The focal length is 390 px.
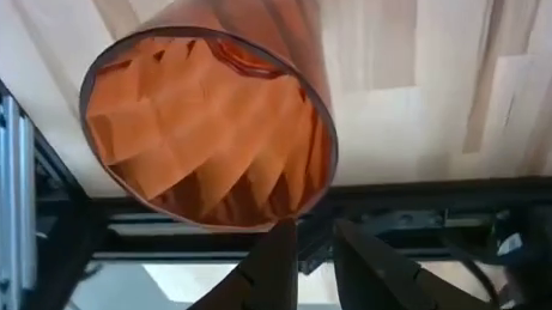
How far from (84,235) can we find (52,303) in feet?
0.198

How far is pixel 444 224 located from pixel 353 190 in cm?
7.0

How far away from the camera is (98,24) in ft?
0.787

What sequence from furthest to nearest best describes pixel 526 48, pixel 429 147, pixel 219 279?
1. pixel 219 279
2. pixel 429 147
3. pixel 526 48

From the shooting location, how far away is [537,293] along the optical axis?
22.1 centimetres

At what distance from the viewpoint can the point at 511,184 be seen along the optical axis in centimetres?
26.6

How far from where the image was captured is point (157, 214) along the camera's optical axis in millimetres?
336

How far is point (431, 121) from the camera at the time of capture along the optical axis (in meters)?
0.250

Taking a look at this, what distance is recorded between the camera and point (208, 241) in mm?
341

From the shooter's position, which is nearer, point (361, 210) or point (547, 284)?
point (547, 284)

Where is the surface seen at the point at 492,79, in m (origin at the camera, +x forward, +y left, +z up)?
(0.225, -0.127, 0.044)

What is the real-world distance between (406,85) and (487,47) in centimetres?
4.8

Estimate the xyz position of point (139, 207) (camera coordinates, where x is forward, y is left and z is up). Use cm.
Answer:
(34.1, 11.9, -4.6)

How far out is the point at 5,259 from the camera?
28.8cm

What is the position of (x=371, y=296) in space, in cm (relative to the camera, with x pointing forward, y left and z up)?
(7.6, -1.9, -2.8)

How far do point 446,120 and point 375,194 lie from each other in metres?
0.075

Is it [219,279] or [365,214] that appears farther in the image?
[219,279]

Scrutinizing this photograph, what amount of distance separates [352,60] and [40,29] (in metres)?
0.194

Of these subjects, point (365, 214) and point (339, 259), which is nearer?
point (339, 259)

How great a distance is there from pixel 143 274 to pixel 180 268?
0.051 metres

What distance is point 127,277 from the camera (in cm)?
40.3

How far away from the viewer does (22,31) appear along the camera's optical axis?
25.0 cm

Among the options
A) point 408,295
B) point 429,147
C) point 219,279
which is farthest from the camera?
point 219,279
